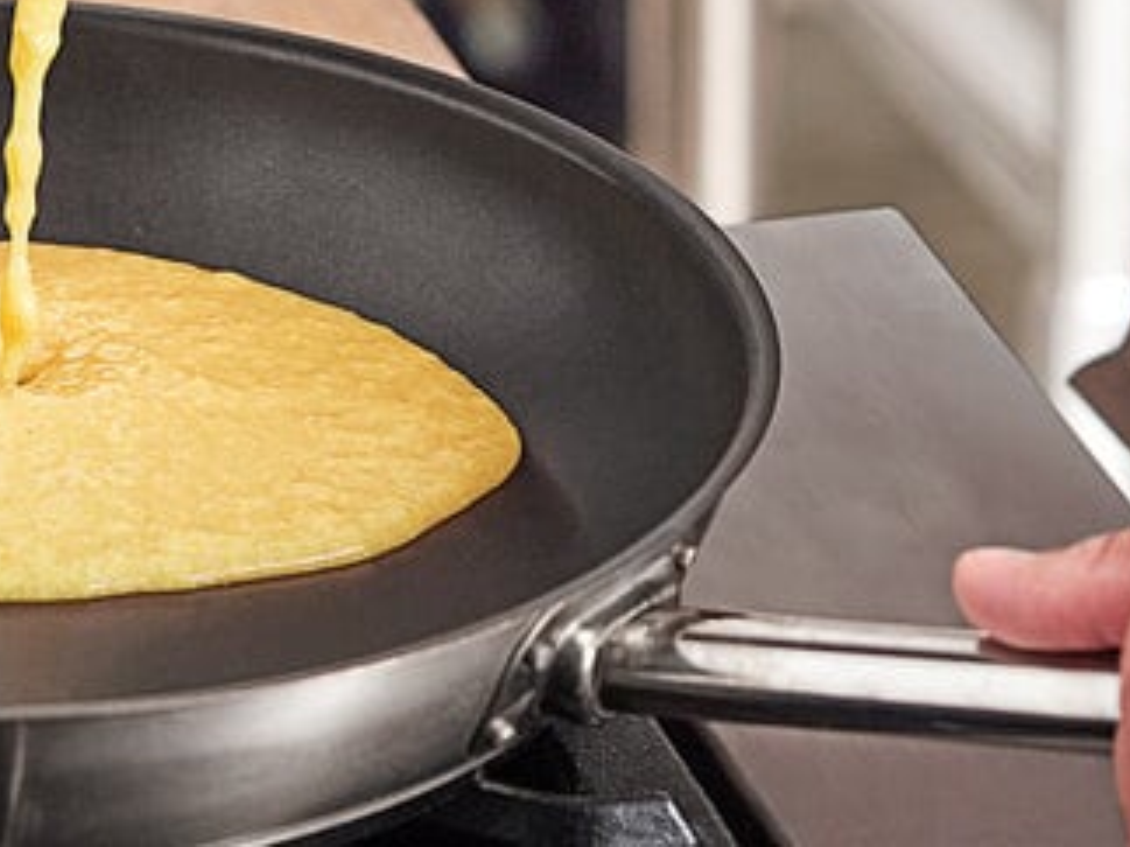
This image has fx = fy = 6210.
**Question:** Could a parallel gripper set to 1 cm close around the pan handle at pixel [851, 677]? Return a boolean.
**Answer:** False

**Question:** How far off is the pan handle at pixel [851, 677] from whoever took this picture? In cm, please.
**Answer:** 125.0

